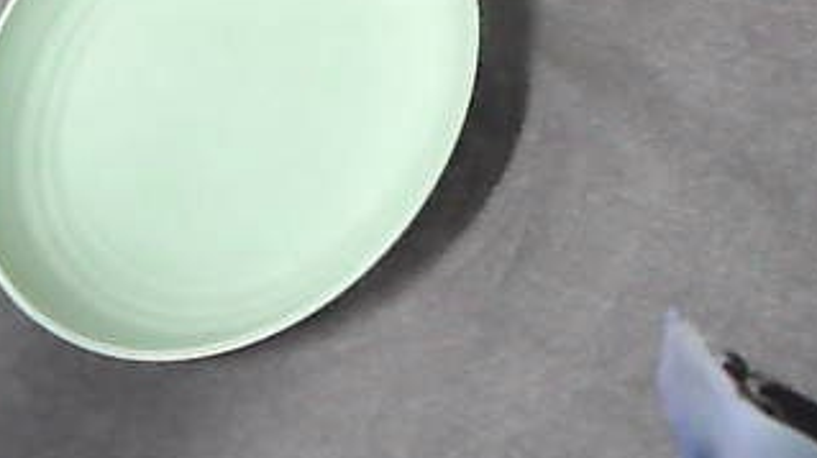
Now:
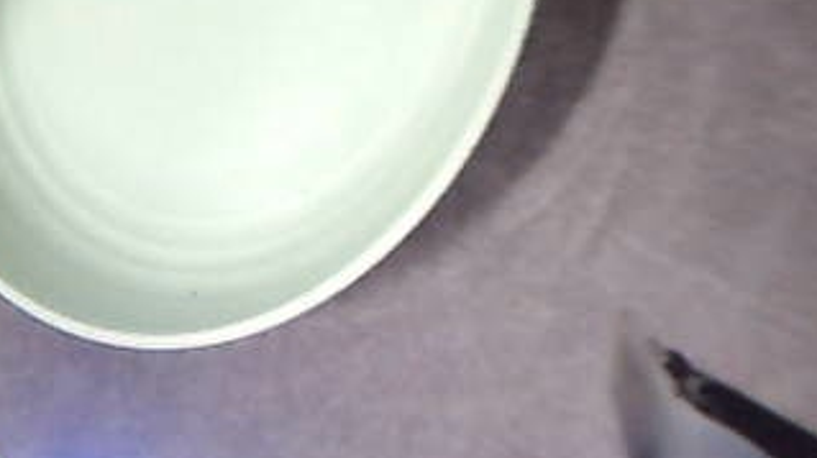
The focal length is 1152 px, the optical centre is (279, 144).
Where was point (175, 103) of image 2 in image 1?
[199, 201]
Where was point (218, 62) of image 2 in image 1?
[235, 171]
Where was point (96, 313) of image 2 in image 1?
[132, 347]
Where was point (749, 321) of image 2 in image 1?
[614, 318]
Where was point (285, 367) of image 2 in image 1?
[277, 390]
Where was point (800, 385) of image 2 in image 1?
[650, 357]
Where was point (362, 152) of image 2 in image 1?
[343, 224]
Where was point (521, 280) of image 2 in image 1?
[457, 308]
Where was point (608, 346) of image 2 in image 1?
[520, 347]
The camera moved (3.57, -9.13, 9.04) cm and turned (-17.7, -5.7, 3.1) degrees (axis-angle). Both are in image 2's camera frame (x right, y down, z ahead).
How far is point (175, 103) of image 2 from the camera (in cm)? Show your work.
In image 1: (199, 201)
Lens distortion: small
With the camera's turn undone = (199, 201) rotated by (17.7, 5.7, -3.1) degrees = (307, -160)
Shift in y = -160 - 103 = -263 px
Pixels from centre = -160 - 144 = -304 px
Depth = (focal length * move down - pixels from centre * move ahead) / shift = (1152 * (-9.13) - (-304) * 9.04) / (-263) = (-10517.76 - (-2748.16)) / (-263) = -7769.6 / (-263) = 29.5 cm
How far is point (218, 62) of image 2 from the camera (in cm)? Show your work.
In image 1: (235, 171)
Lens distortion: small
With the camera's turn undone = (235, 171) rotated by (17.7, 5.7, -3.1) degrees = (343, -195)
Shift in y = -195 - 62 = -257 px
Pixels from centre = -195 - 144 = -339 px
Depth = (focal length * move down - pixels from centre * move ahead) / shift = (1152 * (-9.13) - (-339) * 9.04) / (-257) = (-10517.76 - (-3064.56)) / (-257) = -7453.2 / (-257) = 29.0 cm
